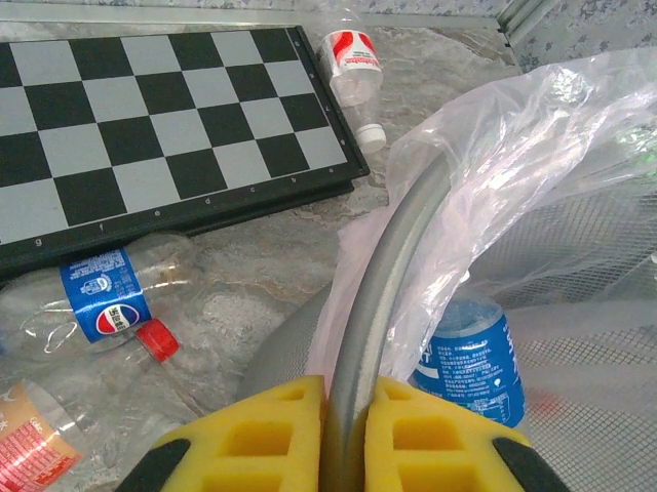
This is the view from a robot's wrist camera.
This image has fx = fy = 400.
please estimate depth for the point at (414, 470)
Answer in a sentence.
Along the camera's viewing axis, the point at (414, 470) is 56 mm out.

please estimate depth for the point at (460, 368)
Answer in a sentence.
Along the camera's viewing axis, the point at (460, 368) is 228 mm out.

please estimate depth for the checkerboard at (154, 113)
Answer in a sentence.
Along the camera's viewing axis, the checkerboard at (154, 113) is 334 mm out.

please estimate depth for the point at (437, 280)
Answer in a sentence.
Along the camera's viewing axis, the point at (437, 280) is 112 mm out.

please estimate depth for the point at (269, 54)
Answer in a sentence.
Along the camera's viewing axis, the point at (269, 54) is 397 mm out.

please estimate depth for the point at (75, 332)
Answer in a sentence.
Along the camera's viewing axis, the point at (75, 332) is 261 mm out.

